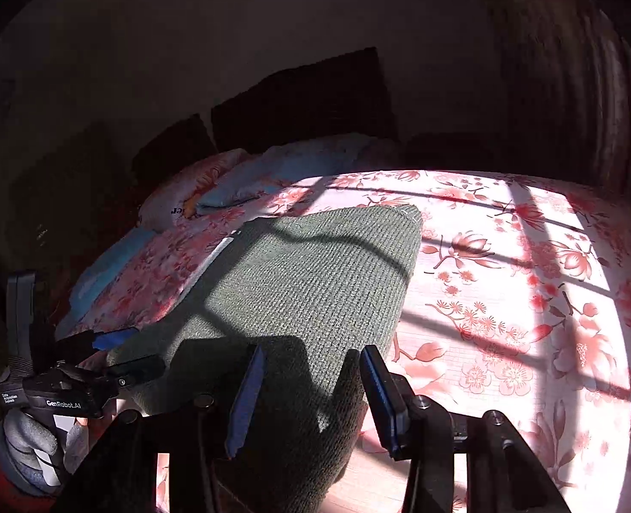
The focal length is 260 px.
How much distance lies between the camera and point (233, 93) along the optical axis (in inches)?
72.12

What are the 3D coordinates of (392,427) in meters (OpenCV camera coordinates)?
(0.024, 0.051, 0.064)

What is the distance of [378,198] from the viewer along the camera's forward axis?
0.403 meters

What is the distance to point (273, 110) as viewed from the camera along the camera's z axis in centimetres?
174.5

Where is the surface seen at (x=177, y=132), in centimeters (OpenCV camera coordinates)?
(-146.8, -137.1, 233.4)

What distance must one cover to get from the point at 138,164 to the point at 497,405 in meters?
4.169

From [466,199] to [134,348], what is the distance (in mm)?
438

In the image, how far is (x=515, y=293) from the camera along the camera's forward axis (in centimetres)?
18.8

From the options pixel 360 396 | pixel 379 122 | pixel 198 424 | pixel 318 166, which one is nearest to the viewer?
pixel 198 424

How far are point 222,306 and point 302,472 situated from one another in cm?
13.8

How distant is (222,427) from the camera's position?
0.207 feet

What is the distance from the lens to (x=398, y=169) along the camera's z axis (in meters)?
1.306

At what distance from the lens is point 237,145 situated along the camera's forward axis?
6.812ft

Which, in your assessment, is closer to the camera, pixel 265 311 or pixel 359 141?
pixel 265 311

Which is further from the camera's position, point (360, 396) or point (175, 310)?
point (175, 310)

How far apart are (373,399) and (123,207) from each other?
3.408 metres

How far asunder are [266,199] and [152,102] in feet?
9.564

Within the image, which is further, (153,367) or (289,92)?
(289,92)

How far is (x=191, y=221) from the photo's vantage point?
0.634 m

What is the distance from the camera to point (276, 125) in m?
1.798

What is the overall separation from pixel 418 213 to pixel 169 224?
121.0 cm

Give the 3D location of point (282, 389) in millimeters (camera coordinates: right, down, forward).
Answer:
(-17, 69, 124)

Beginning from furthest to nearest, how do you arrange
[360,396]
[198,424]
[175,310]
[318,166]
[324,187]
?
[318,166] > [324,187] > [175,310] > [360,396] > [198,424]
